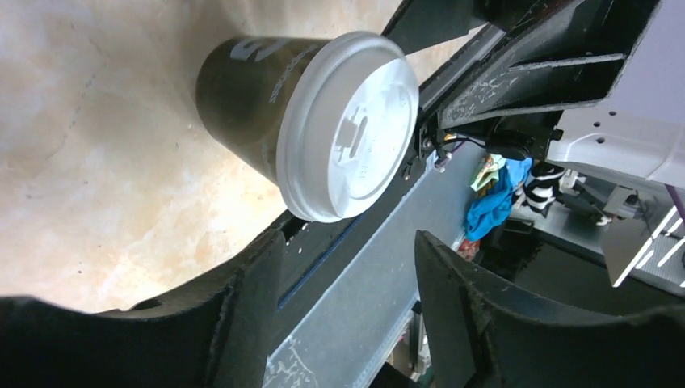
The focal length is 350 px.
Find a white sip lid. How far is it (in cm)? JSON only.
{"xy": [348, 123], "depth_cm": 14.0}
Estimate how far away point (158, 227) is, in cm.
21.0
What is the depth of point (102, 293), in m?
0.197
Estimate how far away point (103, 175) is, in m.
0.174
